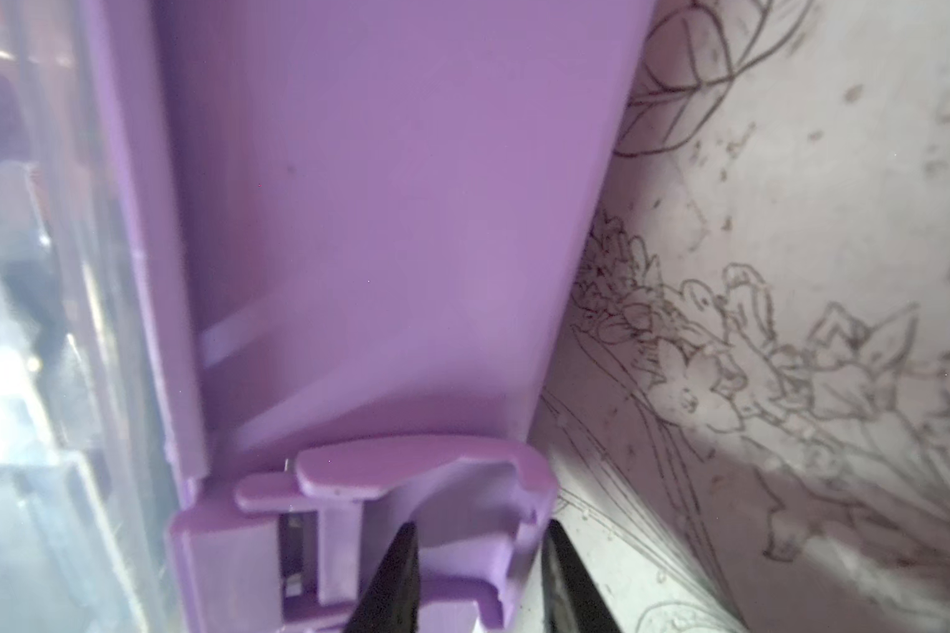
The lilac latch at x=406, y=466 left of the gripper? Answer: Yes
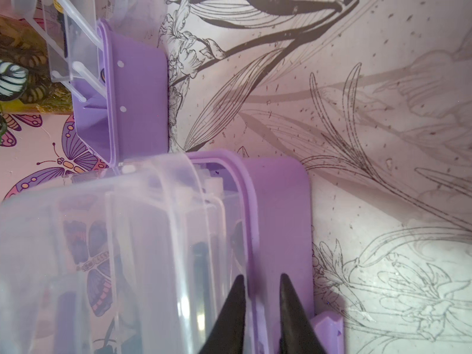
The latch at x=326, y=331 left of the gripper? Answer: No
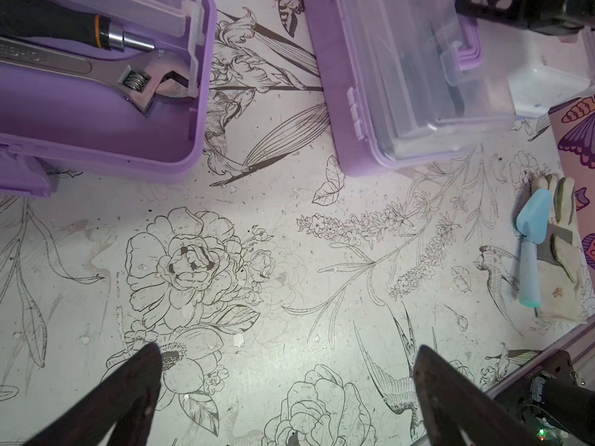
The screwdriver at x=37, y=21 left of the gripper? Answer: Yes
